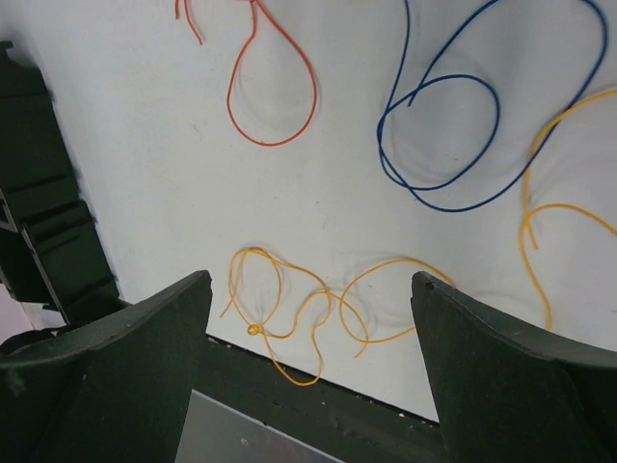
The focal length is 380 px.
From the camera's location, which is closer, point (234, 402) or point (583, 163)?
point (583, 163)

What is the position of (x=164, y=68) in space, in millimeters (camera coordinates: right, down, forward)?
(-124, -138, 311)

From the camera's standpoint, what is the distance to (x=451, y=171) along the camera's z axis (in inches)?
9.45

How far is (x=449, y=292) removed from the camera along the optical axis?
0.115 m

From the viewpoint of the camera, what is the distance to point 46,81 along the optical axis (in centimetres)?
39.2

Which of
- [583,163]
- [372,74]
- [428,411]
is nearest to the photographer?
[583,163]

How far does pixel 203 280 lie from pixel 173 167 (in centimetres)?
25.3

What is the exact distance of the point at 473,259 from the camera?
0.260 metres

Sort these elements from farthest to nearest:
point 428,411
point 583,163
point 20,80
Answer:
point 20,80 → point 428,411 → point 583,163

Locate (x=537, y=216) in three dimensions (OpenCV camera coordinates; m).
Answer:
(0.137, -0.011, 0.228)

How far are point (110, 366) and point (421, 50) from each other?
0.723ft

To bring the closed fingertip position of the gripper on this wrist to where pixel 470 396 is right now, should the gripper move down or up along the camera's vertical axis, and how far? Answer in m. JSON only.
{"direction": "down", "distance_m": 0.023}

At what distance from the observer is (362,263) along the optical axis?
306 mm

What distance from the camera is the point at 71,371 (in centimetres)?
6.5

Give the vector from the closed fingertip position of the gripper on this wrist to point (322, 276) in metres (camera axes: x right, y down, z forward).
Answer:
(0.010, 0.021, 0.183)

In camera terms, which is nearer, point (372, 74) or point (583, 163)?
point (583, 163)

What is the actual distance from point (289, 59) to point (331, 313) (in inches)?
8.51

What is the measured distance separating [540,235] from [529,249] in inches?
0.44

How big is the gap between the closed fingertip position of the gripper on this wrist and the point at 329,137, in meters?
0.148

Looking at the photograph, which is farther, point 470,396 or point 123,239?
point 123,239

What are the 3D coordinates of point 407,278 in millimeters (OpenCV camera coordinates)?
(73, 34, 292)

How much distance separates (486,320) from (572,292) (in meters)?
0.191

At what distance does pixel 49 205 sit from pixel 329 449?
16.89 inches

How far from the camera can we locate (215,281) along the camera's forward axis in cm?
40.9

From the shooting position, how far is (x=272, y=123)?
0.939ft

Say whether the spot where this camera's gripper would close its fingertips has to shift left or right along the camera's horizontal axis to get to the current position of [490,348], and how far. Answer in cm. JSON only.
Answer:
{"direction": "right", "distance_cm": 4.0}

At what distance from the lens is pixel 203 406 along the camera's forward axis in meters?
0.556
